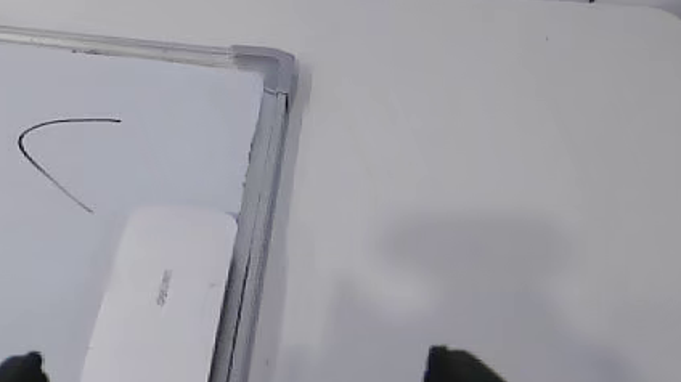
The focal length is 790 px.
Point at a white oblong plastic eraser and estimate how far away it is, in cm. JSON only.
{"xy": [153, 337], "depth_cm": 38.8}
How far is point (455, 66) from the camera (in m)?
0.575
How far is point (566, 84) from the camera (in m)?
0.561
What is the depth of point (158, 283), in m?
0.406
